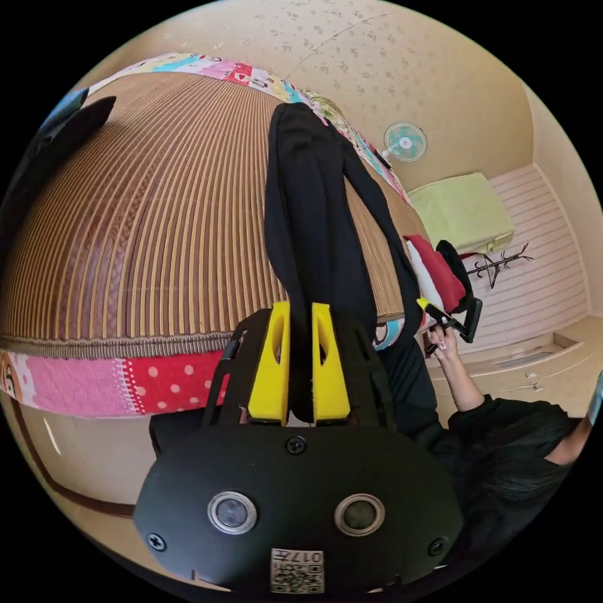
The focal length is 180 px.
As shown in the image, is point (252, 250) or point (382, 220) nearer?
point (252, 250)

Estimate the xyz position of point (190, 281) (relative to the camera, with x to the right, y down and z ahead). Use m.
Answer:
(-0.095, -0.022, 0.129)

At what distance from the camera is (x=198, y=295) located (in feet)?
0.432

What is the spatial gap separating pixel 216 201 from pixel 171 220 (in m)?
0.055

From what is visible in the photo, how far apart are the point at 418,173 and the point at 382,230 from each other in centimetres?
192.9

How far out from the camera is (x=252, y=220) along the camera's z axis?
0.185 meters

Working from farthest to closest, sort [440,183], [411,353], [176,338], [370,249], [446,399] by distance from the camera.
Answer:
[440,183], [446,399], [411,353], [370,249], [176,338]

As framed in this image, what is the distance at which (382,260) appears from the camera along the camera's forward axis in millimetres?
397

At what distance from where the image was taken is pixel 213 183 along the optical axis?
160 mm

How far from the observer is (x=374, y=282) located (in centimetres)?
33.3

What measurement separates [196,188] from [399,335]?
46.7 centimetres

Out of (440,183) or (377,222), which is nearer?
(377,222)

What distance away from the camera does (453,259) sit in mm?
703

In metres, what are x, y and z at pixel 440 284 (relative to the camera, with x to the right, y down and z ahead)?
(0.542, -0.095, 0.580)

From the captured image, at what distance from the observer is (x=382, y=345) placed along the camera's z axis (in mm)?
330

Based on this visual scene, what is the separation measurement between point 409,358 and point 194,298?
60.9cm

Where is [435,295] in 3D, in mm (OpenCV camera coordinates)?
(519, -49, 588)

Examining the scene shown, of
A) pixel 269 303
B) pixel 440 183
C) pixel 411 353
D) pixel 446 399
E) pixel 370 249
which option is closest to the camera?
pixel 269 303

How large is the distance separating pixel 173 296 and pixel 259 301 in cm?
7.9

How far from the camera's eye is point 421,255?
0.606 meters

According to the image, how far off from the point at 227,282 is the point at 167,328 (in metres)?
0.066

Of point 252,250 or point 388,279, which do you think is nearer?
point 252,250

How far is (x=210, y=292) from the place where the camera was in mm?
139
